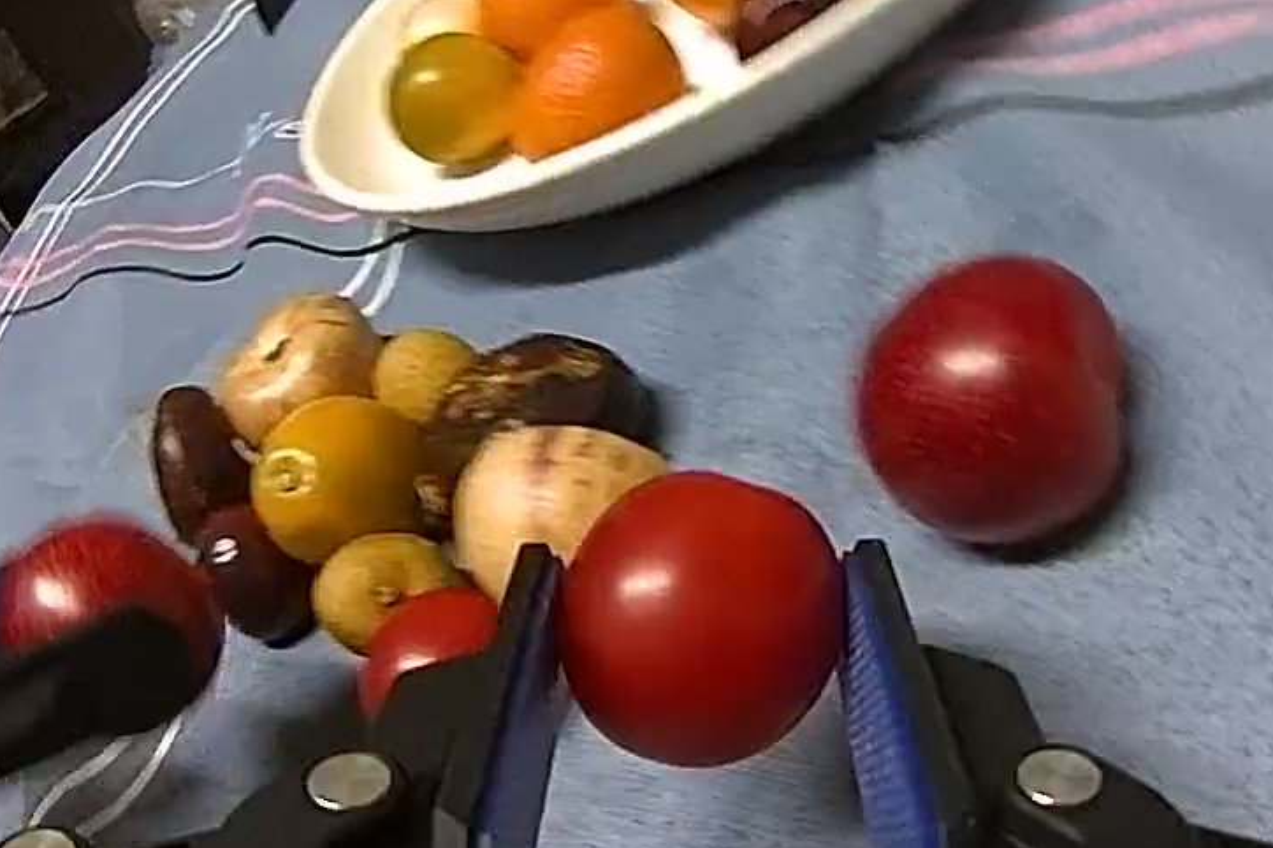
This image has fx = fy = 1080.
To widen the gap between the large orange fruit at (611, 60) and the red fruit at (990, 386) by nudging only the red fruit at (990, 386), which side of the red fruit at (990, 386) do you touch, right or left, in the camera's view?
left
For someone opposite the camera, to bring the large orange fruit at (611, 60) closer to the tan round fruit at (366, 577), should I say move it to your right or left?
right
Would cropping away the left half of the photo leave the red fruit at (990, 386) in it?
yes
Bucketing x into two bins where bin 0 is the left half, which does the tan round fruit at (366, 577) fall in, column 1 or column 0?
column 0
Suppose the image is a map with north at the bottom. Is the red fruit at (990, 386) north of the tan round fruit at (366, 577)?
no
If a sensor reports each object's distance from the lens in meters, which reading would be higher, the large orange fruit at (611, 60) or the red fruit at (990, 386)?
the large orange fruit
